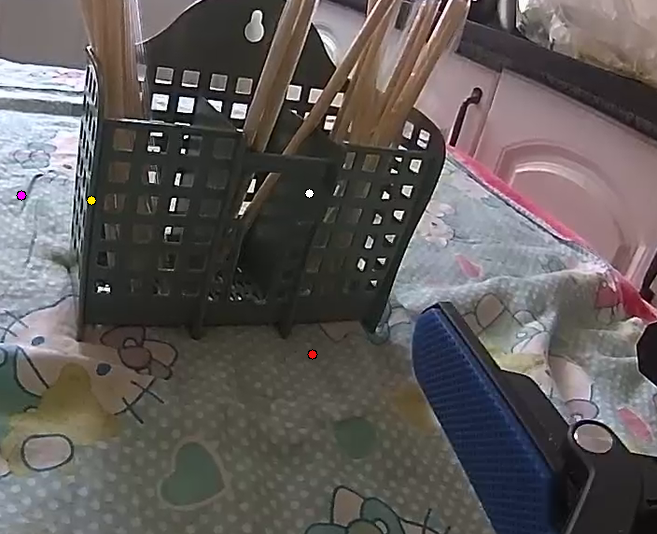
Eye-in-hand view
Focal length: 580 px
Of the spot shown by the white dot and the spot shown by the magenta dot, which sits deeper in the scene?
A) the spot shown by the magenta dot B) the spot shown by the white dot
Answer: A)
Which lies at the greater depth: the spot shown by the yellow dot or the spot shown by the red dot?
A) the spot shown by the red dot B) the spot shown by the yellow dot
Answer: A)
